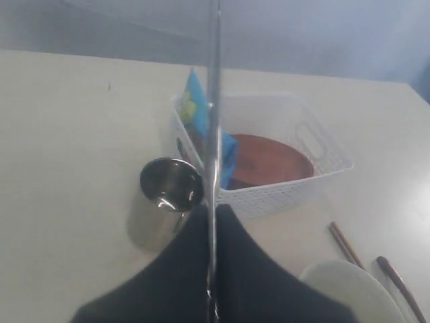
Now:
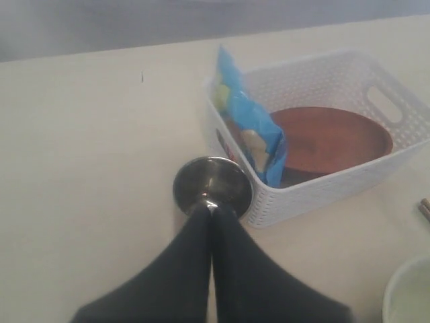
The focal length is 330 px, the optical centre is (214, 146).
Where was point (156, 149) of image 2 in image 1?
[116, 150]
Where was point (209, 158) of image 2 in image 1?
[172, 160]
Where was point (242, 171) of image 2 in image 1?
[198, 173]
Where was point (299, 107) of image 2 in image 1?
[245, 134]
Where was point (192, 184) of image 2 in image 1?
[153, 180]
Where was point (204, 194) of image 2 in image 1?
[163, 192]
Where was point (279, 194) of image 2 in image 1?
[225, 196]
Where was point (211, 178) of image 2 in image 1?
[171, 178]
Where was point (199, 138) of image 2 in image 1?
[157, 147]
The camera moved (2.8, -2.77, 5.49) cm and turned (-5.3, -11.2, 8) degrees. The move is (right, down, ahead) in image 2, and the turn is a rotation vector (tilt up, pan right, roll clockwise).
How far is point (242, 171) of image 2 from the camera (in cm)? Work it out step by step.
Match in image 1: (198, 173)
Lens distortion: small
With the camera's turn undone = (198, 173) rotated by (5.3, 11.2, -8) degrees = (264, 140)
Shift in y = 140 − 171 = -31 px
Pixels from centre = 140 − 146 = -6 px
Depth = (focal length × move down − pixels from centre × move ahead) ÷ shift = (330 × (-2.77) − (-6) × 5.49) ÷ (-31) = (-914.1 − (-32.94)) ÷ (-31) = -881.16 ÷ (-31) = 28.4 cm
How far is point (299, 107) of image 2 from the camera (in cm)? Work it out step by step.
Match in image 1: (245, 134)
Lens distortion: small
With the camera's turn undone = (245, 134) rotated by (5.3, 11.2, -8) degrees = (308, 93)
Shift in y = 93 − 107 = -14 px
Pixels from centre = 93 − 146 = -53 px
Depth = (focal length × move down − pixels from centre × move ahead) ÷ shift = (330 × (-2.77) − (-53) × 5.49) ÷ (-14) = (-914.1 − (-290.97)) ÷ (-14) = -623.13 ÷ (-14) = 44.5 cm
